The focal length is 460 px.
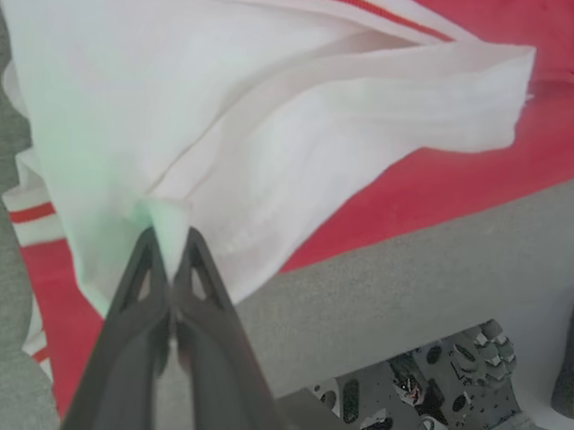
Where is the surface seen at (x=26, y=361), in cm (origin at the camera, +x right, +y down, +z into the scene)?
(-9.2, 5.4, 15.4)

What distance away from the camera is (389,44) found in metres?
0.177

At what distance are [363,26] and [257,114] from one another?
0.054m

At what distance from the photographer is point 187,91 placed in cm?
13.4

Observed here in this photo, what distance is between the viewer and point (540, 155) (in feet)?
0.822

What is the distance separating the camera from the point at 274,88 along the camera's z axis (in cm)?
14.7

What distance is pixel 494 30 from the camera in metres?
0.206

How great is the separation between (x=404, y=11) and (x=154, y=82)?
10.0 cm

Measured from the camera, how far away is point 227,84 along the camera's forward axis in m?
0.142

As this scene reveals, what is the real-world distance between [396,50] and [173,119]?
3.50 inches

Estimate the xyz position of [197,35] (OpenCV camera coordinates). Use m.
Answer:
(-0.026, -0.054, 0.131)

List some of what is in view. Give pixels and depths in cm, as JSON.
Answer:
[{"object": "white sleeve", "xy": [145, 102], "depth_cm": 12.5}]

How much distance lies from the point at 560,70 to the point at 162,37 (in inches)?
7.72

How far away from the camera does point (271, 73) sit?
0.493 feet

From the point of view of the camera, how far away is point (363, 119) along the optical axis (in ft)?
0.560
